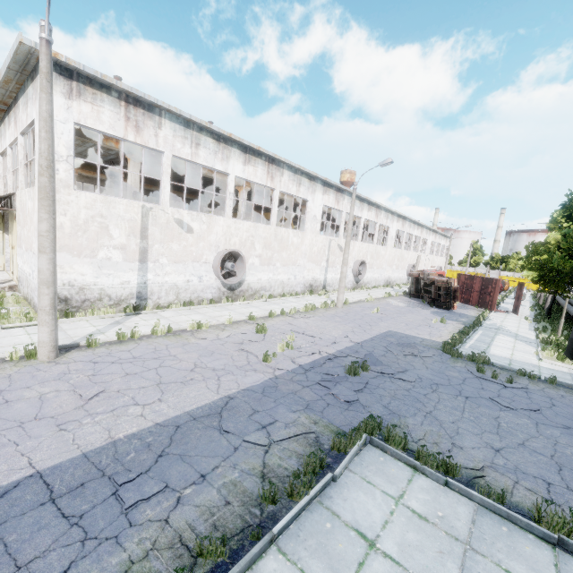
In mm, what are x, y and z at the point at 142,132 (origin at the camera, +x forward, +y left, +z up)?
(13359, 6701, 7160)

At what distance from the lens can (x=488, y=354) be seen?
13633 mm

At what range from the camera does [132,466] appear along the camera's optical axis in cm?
494

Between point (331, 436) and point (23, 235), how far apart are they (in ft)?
55.4

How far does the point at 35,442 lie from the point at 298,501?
4.86m

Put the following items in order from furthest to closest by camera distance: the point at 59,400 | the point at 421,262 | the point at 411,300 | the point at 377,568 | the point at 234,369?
the point at 421,262, the point at 411,300, the point at 234,369, the point at 59,400, the point at 377,568

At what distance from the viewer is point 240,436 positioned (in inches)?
236

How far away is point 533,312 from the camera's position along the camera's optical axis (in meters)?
29.5

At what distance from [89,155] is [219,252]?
56.9 feet

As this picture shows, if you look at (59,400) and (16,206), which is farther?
(16,206)

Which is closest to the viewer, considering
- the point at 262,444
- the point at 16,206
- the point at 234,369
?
the point at 262,444

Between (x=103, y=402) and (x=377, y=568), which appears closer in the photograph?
(x=377, y=568)

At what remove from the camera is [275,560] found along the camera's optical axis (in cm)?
371

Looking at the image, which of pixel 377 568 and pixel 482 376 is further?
pixel 482 376

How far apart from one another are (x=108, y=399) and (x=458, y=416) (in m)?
8.92

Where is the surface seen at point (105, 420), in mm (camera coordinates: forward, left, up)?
(6039, 3822, -2821)

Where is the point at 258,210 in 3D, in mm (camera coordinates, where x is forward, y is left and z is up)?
(39875, 3925, 10529)

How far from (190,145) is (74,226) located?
23.0 ft

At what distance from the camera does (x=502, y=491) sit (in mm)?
4957

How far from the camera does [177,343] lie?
35.4 feet

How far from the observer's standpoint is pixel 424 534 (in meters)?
4.26

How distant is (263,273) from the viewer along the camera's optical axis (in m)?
21.0

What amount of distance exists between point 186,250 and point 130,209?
3491mm
